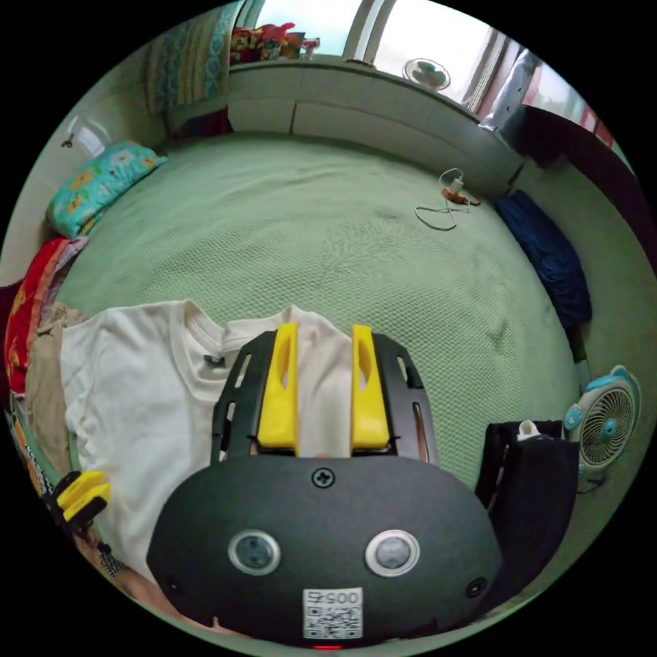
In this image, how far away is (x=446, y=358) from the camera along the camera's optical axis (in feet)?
0.84

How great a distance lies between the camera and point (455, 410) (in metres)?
0.22

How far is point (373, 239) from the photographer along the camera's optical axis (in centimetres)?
34.9

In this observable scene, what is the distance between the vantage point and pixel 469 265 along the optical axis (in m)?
0.38

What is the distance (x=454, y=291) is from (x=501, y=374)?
0.18 m

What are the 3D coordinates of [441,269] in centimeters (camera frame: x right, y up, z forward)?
(22.7, 12.9, 34.5)

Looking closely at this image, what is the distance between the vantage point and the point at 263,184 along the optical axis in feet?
1.29

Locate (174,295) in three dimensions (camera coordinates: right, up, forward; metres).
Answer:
(-0.231, 0.055, 0.227)

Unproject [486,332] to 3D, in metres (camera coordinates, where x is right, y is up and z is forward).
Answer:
(0.299, 0.000, 0.296)

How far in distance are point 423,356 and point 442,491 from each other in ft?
0.77

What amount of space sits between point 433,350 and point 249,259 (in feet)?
1.03

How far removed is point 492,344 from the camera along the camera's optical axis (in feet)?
0.94

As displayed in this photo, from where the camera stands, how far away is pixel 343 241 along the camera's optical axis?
1.079 feet

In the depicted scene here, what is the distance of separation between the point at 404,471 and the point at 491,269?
1.933ft

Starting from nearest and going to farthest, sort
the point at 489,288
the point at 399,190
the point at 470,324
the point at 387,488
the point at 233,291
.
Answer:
the point at 387,488 < the point at 233,291 < the point at 470,324 < the point at 489,288 < the point at 399,190

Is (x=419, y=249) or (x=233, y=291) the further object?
(x=419, y=249)

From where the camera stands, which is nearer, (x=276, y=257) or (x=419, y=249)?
(x=276, y=257)

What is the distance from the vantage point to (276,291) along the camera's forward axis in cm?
25.8

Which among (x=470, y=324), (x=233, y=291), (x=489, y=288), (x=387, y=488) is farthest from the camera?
(x=489, y=288)

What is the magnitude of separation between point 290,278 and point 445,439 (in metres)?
0.31

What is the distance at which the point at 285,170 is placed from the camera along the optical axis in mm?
448

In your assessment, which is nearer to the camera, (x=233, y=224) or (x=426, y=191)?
(x=233, y=224)

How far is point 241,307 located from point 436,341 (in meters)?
0.29
